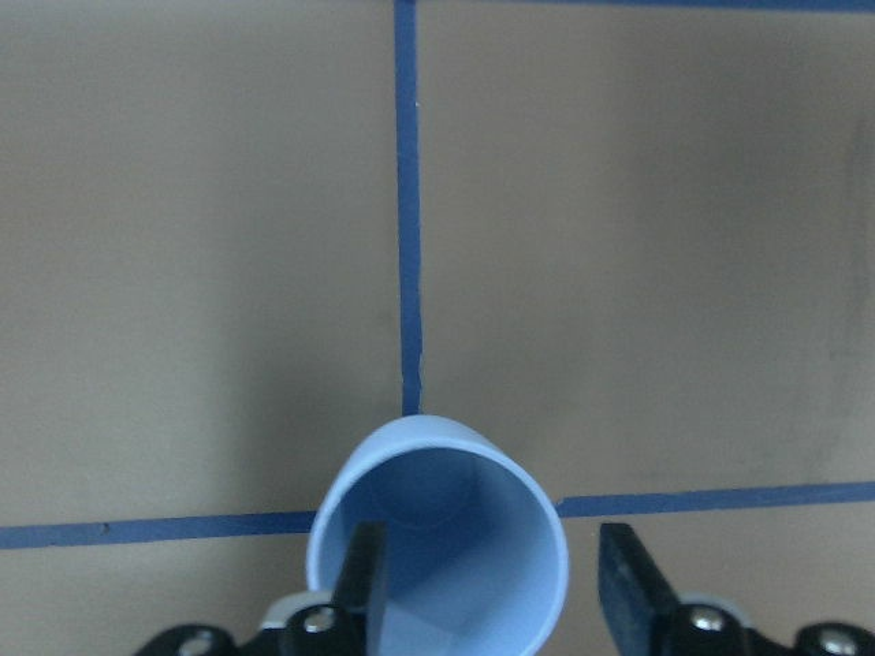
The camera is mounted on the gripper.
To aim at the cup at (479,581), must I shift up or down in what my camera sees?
down
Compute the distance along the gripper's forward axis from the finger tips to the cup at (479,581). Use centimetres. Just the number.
7.5
